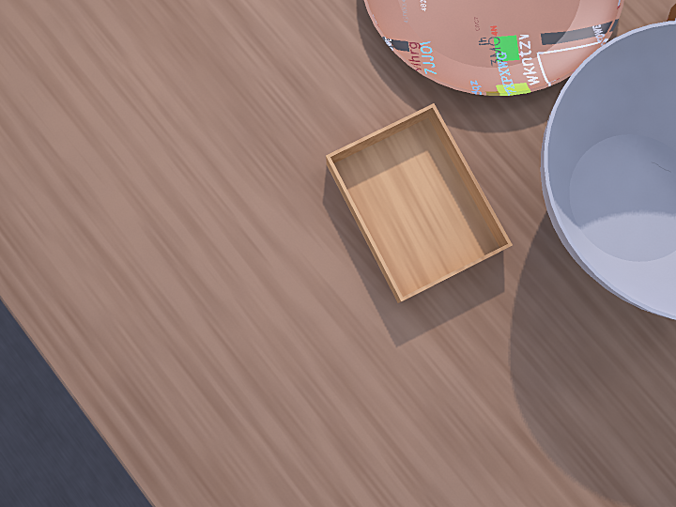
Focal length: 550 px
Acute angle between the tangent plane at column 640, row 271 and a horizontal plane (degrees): 49°
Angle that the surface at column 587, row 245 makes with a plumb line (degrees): 42°
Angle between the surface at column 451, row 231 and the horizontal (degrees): 0°
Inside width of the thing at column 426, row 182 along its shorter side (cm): 6cm
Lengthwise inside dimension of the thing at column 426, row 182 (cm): 8cm
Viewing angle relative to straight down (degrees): 8°
